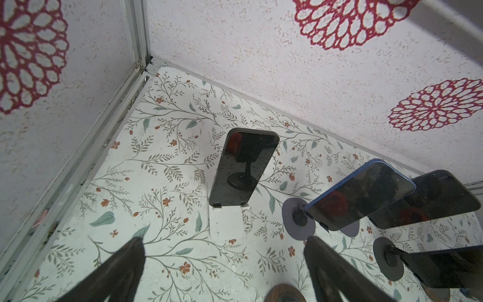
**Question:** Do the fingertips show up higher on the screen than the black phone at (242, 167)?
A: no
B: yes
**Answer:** A

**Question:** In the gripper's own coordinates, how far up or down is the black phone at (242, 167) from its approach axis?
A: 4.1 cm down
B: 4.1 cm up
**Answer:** A

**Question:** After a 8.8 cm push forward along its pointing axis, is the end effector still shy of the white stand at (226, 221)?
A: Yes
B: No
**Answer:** A

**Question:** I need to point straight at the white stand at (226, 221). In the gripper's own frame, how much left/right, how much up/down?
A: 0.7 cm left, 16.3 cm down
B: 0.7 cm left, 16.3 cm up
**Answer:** A

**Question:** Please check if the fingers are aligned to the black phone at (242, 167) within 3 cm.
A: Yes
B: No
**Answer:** B

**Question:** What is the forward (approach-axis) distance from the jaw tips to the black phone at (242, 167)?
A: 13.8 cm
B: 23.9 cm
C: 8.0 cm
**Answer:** A

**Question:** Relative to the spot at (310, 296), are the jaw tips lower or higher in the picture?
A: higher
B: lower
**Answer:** A

